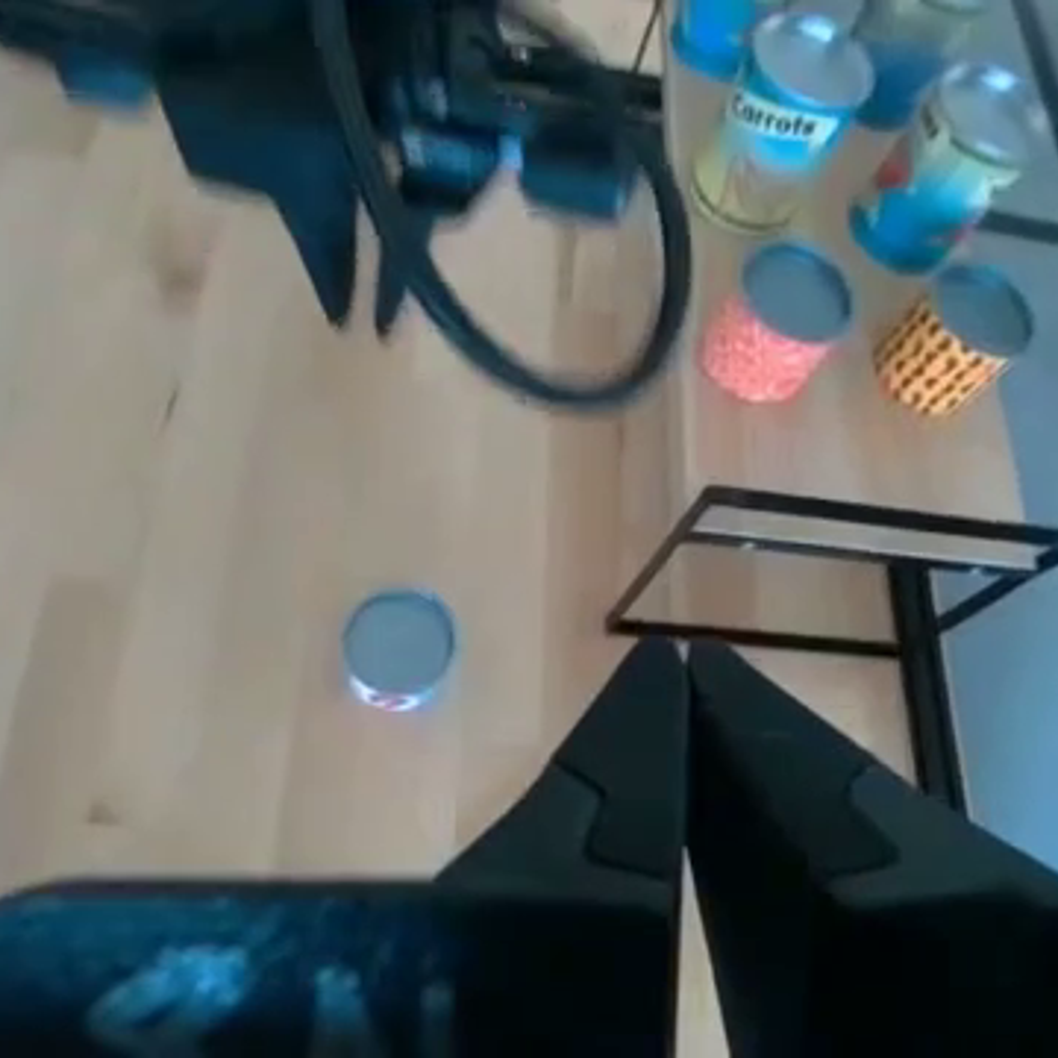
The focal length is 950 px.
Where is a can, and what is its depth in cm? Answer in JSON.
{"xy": [803, 86], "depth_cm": 48.2}
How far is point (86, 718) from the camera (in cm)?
50.1
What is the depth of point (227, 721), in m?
0.517
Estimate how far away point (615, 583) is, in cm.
60.8
